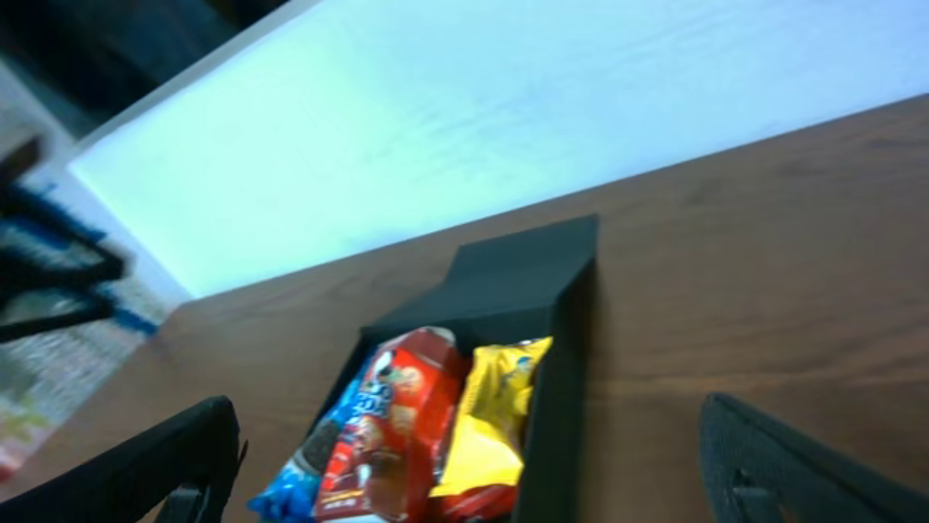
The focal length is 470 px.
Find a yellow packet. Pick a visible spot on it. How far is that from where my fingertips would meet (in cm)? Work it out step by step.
Where the fingertips would meet: at (459, 432), depth ≈ 9.5 cm
Yellow packet: at (485, 456), depth ≈ 27.1 cm
Ahead = object depth - fingertip depth = 27.1 - 9.5 = 17.6 cm
Right of the fingertips ≈ 1.5 cm
Down from the fingertips ≈ 7.9 cm
Straight-line distance = sqrt(ahead^2 + right^2 + down^2) = sqrt(17.6^2 + 1.5^2 + 7.9^2) = 19.3 cm
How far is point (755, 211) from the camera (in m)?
0.455
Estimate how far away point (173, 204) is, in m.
0.889
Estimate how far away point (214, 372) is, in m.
0.716
